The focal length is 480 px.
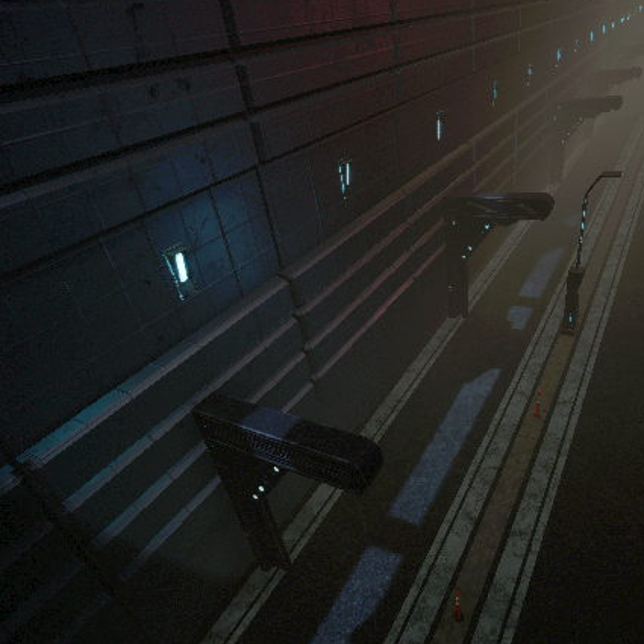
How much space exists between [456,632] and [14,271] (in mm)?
9747

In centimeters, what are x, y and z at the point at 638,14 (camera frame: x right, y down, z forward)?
(4031, -3867, 6088)

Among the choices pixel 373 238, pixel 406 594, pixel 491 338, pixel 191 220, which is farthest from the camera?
pixel 491 338

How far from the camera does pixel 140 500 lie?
333 inches

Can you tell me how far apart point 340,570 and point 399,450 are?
12.9ft

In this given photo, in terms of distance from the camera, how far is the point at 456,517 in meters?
11.3

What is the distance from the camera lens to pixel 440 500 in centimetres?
1187

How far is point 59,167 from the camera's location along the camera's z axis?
6.70 metres

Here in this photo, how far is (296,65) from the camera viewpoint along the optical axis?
32.9 feet

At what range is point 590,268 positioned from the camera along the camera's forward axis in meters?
20.7

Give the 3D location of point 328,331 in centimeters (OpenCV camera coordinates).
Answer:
(21, 29, 1236)

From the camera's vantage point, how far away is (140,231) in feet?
26.1

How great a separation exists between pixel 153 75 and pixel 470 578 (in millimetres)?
11101

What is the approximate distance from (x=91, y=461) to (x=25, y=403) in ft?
4.27

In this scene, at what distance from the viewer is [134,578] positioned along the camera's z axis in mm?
8401

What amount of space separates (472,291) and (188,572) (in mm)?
15924

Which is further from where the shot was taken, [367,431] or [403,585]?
[367,431]

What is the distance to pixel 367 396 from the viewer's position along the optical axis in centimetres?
1504

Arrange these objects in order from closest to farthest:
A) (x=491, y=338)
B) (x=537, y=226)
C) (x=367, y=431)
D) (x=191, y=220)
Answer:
1. (x=191, y=220)
2. (x=367, y=431)
3. (x=491, y=338)
4. (x=537, y=226)

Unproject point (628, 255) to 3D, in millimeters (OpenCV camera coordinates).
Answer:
(14031, -2981, 21231)

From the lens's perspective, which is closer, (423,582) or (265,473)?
(265,473)

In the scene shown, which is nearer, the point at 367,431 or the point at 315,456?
the point at 315,456

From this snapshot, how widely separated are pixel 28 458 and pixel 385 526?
25.9 ft
